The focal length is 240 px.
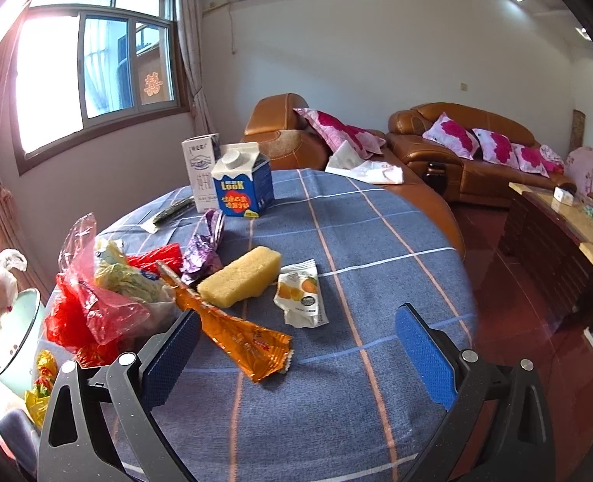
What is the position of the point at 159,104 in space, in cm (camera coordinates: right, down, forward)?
(-124.6, -124.2, 164.6)

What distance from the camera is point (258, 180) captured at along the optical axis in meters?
0.350

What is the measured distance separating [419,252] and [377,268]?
56 millimetres

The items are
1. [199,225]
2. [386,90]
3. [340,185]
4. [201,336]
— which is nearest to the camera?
[201,336]

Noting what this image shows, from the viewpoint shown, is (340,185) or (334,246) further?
(340,185)

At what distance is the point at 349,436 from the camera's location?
10.0 cm

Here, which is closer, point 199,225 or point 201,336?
point 201,336

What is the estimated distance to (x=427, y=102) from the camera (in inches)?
79.04

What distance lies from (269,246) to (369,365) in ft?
0.619

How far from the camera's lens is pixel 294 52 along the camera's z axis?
6.274ft

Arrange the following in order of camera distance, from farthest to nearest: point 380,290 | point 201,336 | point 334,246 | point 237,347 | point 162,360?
point 334,246 → point 380,290 → point 201,336 → point 237,347 → point 162,360

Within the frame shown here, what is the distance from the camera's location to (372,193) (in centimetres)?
38.2

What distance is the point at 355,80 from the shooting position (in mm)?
2017

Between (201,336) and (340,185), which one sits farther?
(340,185)

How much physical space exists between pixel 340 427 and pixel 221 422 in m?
0.073

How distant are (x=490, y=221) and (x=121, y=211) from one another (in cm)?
277.5

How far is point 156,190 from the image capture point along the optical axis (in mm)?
1718

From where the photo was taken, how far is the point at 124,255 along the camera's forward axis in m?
0.205

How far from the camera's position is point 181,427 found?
106 millimetres

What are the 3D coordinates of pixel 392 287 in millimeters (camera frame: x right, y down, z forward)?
(89, 43, 206)

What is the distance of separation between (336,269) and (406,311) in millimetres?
145

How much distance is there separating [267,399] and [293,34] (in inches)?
110.06

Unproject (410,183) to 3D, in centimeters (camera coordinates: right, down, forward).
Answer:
(53.1, -26.5, 100.6)
